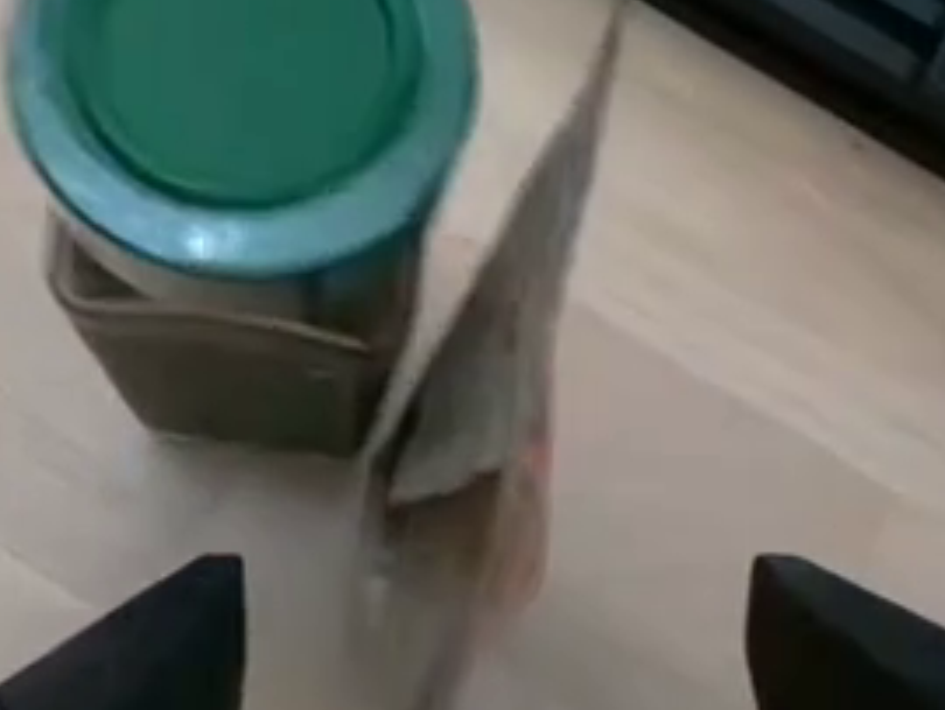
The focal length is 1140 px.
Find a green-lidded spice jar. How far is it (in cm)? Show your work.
Position in the image: (239, 43)
Endpoints: (7, 73), (435, 206)
Size in the image = sqrt((435 - 7)^2 + (206 - 73)^2) = 448 px
Physical size ≈ 4.1 cm
Distance from the camera = focal length * physical size / size in the image = 1140 * 4.1 / 448 = 10.4 cm
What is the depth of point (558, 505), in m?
0.20
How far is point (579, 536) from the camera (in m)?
0.20
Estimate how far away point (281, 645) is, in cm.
19.7
